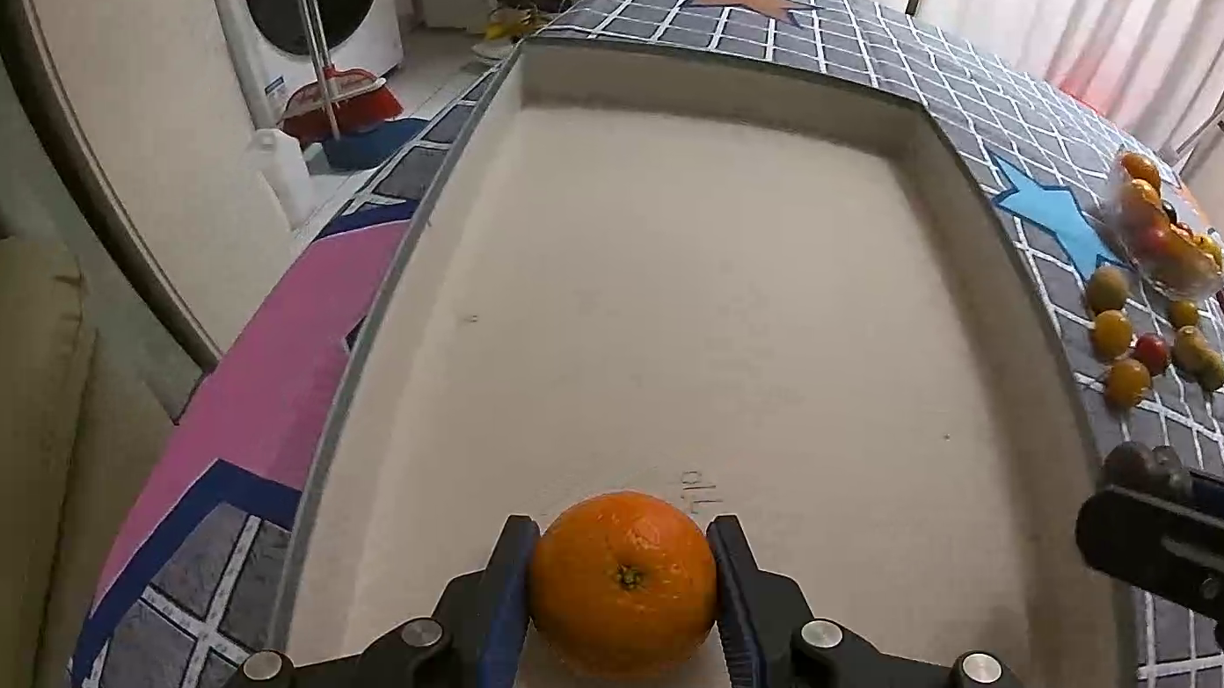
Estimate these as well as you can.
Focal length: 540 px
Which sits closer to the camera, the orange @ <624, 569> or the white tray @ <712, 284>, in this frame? The orange
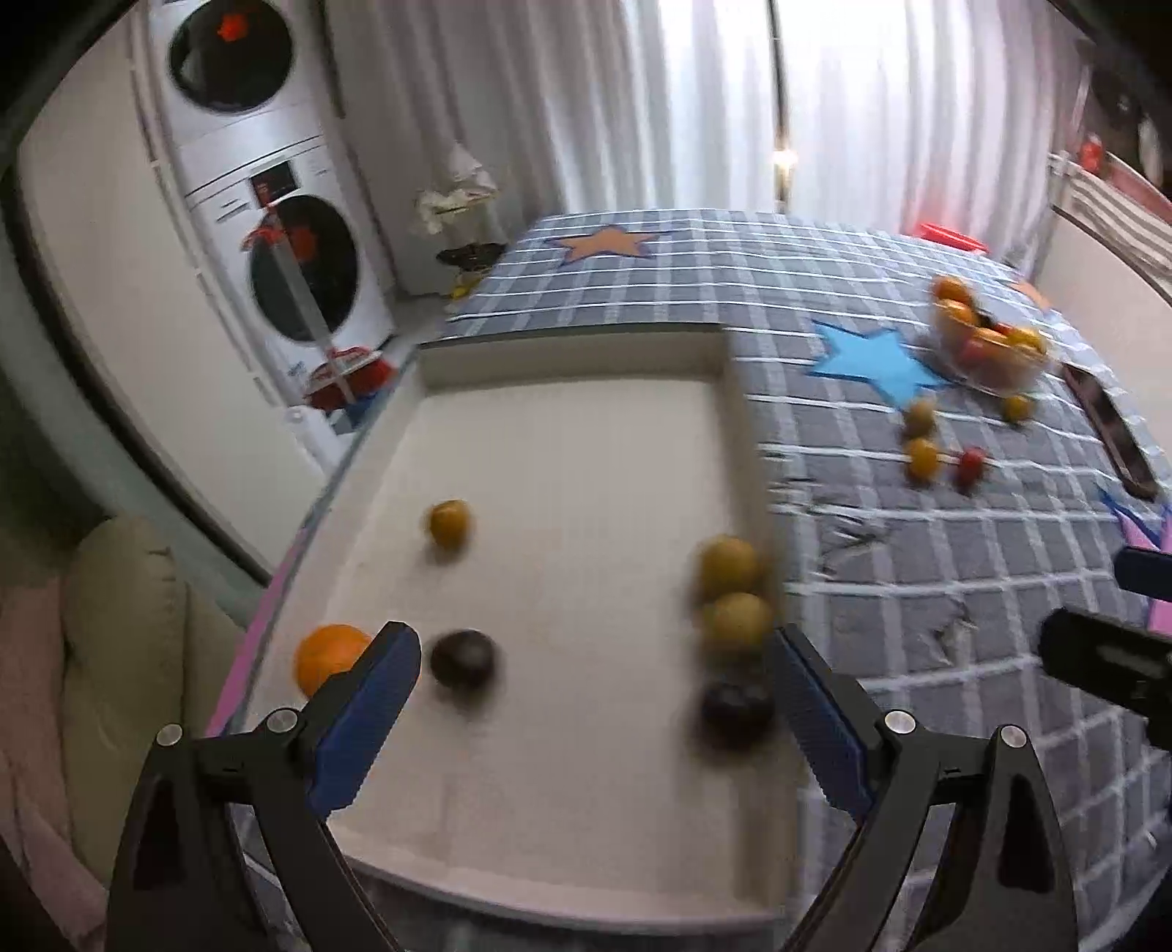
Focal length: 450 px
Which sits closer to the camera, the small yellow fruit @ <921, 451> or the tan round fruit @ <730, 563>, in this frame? The tan round fruit
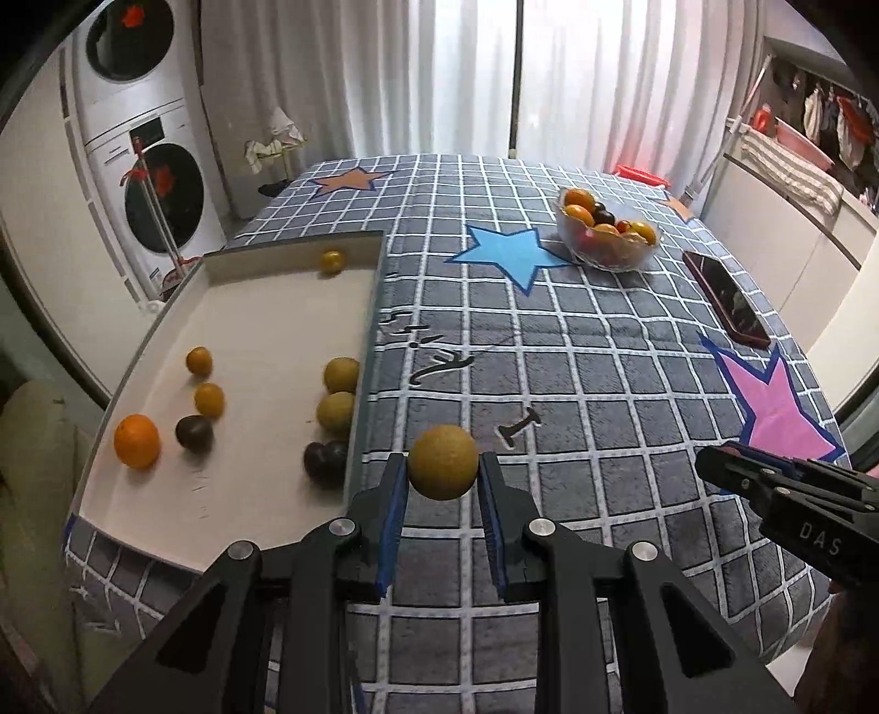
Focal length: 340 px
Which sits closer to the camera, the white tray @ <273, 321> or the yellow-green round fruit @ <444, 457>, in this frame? The yellow-green round fruit
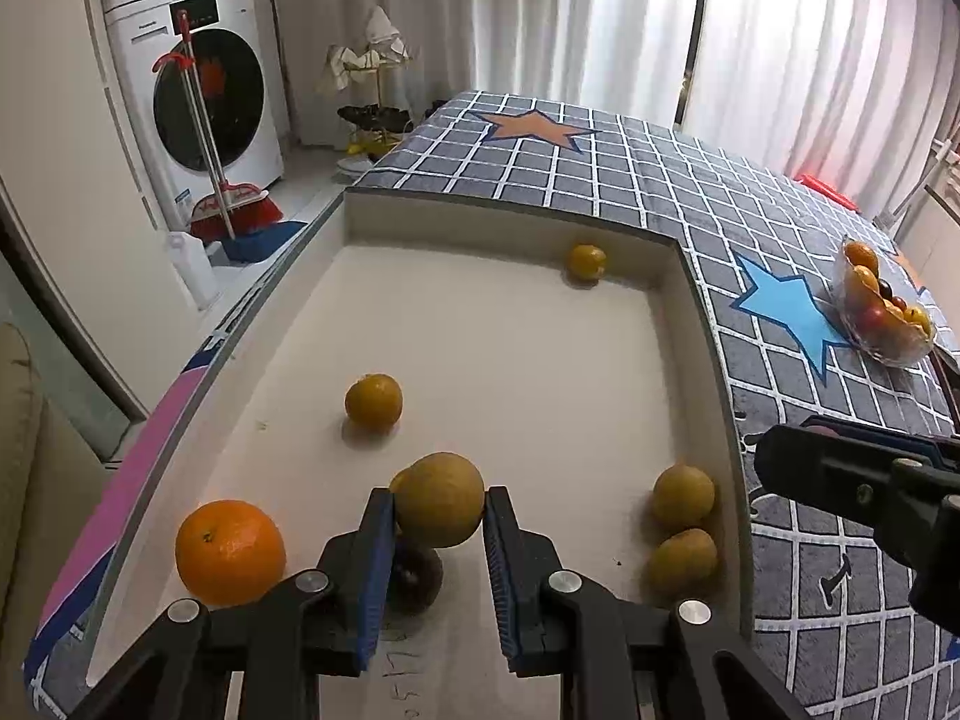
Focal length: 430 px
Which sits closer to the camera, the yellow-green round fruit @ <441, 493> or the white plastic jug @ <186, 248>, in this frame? The yellow-green round fruit
